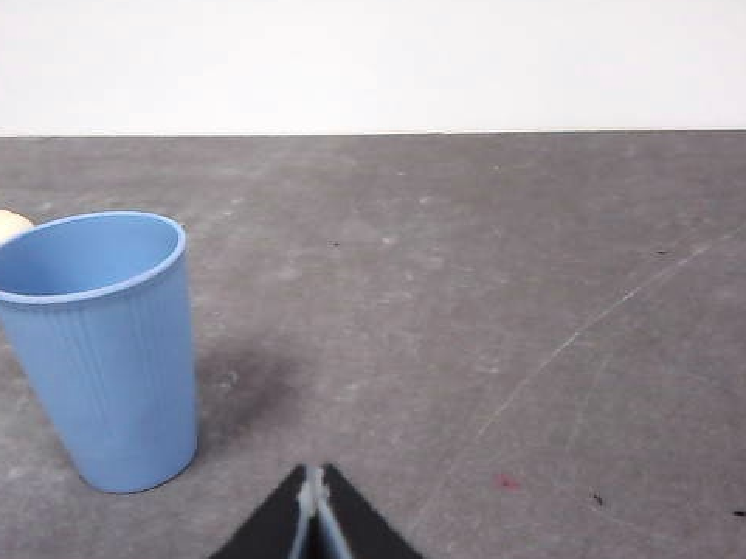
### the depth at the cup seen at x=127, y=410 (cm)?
Approximately 28.7 centimetres.

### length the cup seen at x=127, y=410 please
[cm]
It comes to about 12.3 centimetres.

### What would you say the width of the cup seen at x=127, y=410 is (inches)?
I'd say 2.8 inches.

